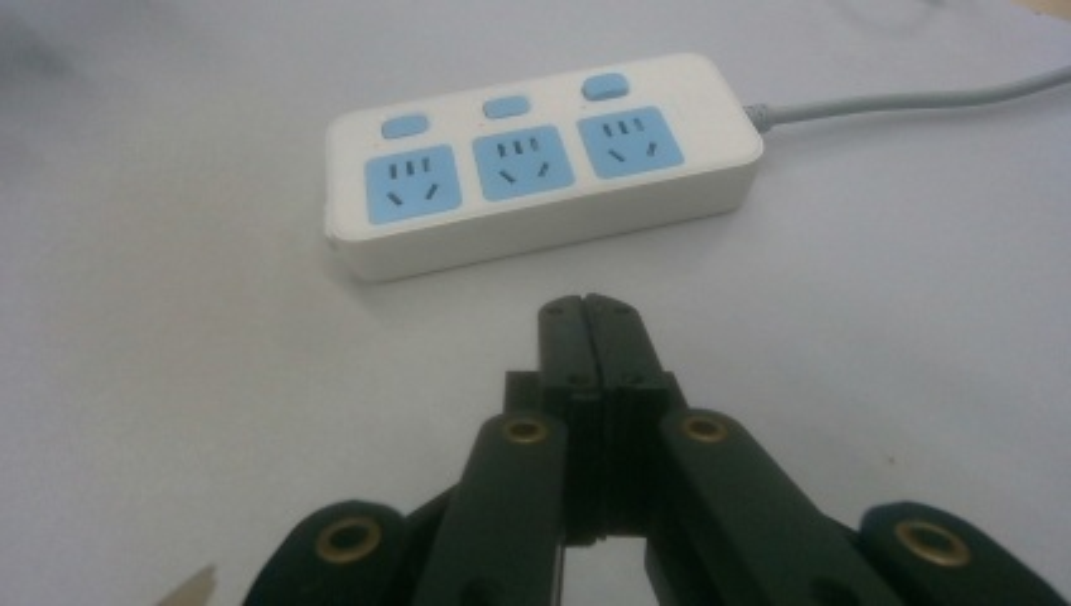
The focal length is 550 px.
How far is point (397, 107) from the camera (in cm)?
23.0
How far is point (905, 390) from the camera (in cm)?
18.6
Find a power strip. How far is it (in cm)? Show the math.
Location: (539, 162)
Opposite edges: (327, 204), (751, 124)
Apparent span = sqrt((751 - 327)**2 + (204 - 124)**2) = 431 px
Physical span ~ 16.5 cm
Distance from the camera = focal length * physical span / apparent span = 550 * 16.5 / 431 = 21.1 cm
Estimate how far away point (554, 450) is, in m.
0.07
